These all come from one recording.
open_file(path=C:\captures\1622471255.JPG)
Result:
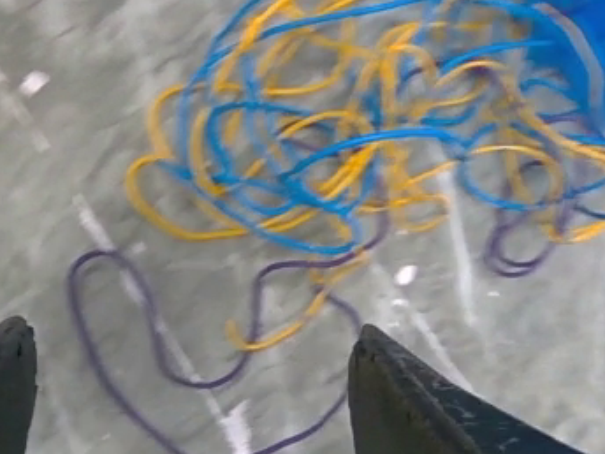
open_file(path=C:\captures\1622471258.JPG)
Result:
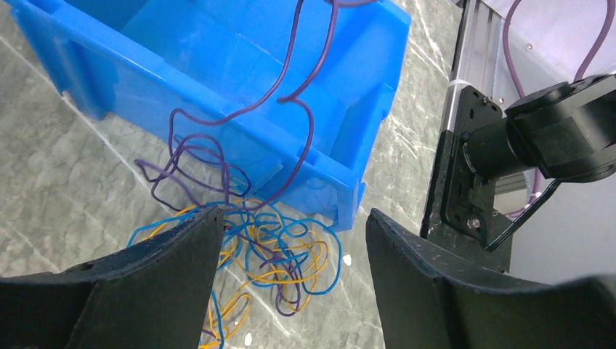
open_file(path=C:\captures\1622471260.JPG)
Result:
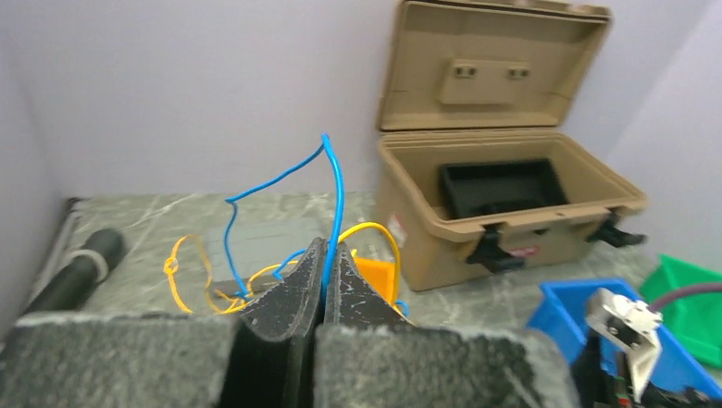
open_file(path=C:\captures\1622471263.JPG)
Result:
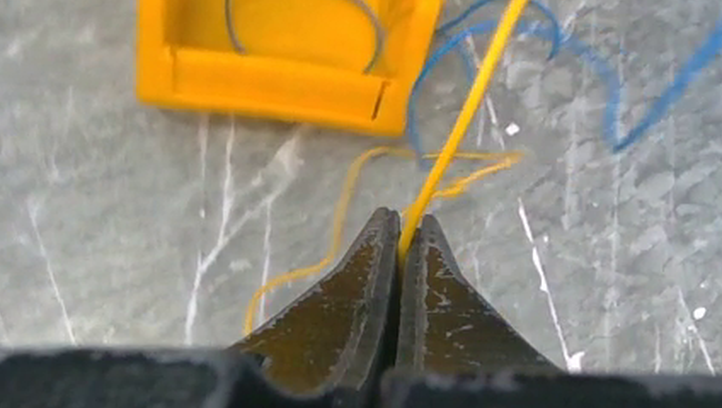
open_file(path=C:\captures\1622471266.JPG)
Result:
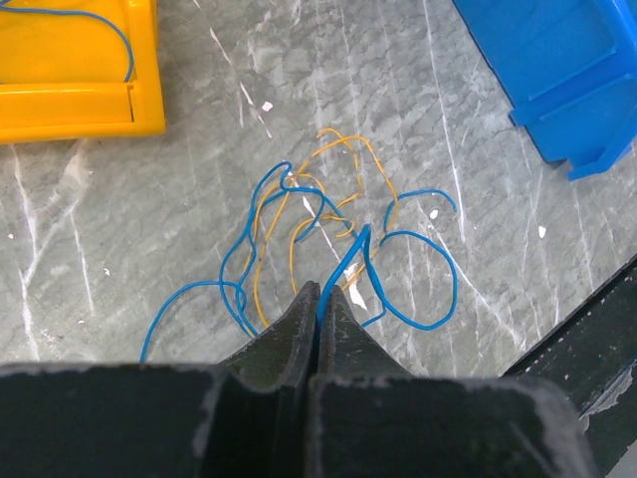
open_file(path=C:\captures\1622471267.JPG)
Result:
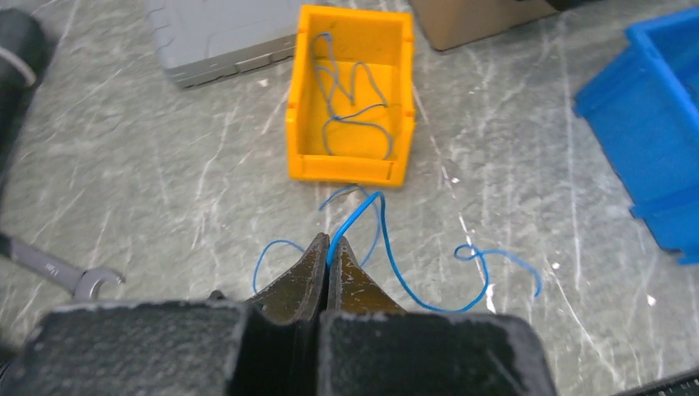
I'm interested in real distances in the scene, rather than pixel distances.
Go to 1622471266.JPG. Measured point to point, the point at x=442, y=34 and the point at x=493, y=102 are 6.9 centimeters apart.
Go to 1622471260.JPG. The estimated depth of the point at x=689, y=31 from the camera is 81.0 centimeters.
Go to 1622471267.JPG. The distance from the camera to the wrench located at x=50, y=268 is 35.8 centimeters.
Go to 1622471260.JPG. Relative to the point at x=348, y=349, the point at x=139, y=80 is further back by 59.3 centimeters.
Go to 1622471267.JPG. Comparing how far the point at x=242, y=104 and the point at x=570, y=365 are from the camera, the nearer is the point at x=570, y=365.
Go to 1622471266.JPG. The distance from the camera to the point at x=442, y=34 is 34.5 centimeters.
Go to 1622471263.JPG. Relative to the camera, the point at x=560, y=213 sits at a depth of 38.4 centimeters.
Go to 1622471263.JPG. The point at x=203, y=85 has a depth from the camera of 32.4 centimeters.
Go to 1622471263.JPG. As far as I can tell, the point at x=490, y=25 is 40.1 centimeters from the camera.
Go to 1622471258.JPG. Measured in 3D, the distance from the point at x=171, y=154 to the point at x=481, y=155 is 31.6 centimeters.
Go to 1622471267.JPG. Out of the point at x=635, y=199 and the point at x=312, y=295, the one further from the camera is the point at x=635, y=199.
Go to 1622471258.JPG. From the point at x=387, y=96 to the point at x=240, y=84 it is 13.3 centimeters.
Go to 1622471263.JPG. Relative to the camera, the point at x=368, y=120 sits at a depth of 33.9 centimeters.
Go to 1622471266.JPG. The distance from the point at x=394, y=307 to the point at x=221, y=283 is 11.9 centimeters.
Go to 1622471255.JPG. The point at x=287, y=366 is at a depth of 25.2 centimeters.
